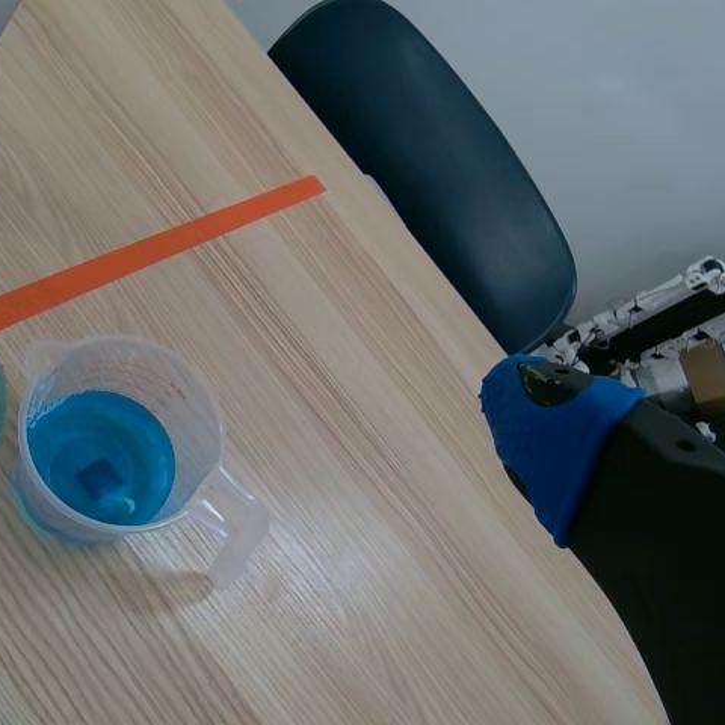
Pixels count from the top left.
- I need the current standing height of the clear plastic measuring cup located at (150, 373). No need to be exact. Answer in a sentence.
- Its top is 8 cm up.
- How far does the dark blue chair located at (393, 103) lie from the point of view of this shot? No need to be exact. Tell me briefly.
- Looks like 62 cm.
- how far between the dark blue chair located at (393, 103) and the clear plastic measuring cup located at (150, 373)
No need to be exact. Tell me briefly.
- About 45 cm, straight-line.
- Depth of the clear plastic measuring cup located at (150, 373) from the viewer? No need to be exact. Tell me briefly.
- Roughly 30 cm from the viewpoint.
